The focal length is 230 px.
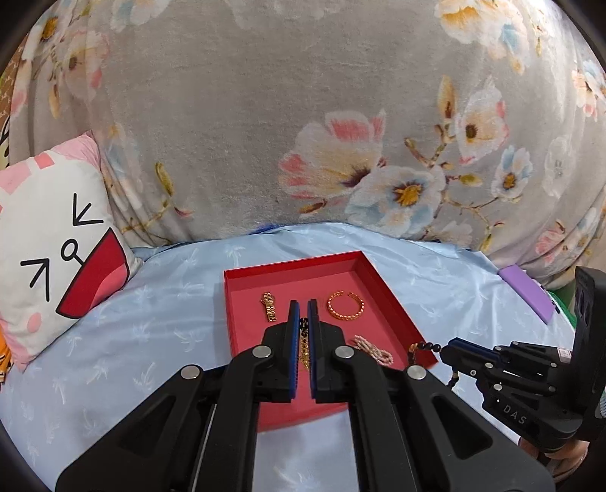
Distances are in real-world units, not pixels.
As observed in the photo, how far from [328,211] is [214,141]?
25.6cm

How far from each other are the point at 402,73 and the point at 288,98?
0.613ft

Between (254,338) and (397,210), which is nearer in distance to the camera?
(254,338)

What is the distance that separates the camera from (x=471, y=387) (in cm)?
24.4

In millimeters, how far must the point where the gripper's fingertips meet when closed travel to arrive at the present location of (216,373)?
69

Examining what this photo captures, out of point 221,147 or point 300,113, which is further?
point 221,147

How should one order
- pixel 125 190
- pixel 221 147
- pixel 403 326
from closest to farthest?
1. pixel 403 326
2. pixel 221 147
3. pixel 125 190

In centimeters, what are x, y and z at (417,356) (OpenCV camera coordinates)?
(16.2, 15.8, 27.4)

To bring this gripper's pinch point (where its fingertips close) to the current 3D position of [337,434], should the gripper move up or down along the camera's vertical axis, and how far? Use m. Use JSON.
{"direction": "down", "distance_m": 0.188}

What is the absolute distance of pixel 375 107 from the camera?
310 mm

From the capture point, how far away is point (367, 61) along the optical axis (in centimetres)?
25.6

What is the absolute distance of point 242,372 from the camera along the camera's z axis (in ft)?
0.212

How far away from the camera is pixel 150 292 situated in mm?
325

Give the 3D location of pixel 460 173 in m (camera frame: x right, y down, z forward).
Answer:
(0.335, -0.154, 0.395)

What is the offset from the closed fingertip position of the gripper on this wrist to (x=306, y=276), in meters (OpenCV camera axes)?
(0.007, 0.019, 0.275)

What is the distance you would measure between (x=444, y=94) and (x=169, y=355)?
1.974 ft

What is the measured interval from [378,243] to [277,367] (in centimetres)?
43.0

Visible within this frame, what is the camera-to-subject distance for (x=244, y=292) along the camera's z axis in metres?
0.376

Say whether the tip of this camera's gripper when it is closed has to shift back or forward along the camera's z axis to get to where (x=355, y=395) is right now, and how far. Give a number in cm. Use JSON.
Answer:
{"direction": "back", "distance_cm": 7.4}

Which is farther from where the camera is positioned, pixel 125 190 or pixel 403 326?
pixel 125 190

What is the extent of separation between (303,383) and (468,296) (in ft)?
1.288

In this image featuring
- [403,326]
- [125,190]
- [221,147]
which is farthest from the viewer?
[125,190]

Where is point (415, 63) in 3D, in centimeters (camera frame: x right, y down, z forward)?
(17.8, -28.9, 25.1)

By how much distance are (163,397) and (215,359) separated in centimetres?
26.3

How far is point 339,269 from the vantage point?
42.3cm

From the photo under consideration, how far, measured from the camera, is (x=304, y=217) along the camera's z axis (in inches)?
18.35

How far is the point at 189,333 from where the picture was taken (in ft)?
0.985
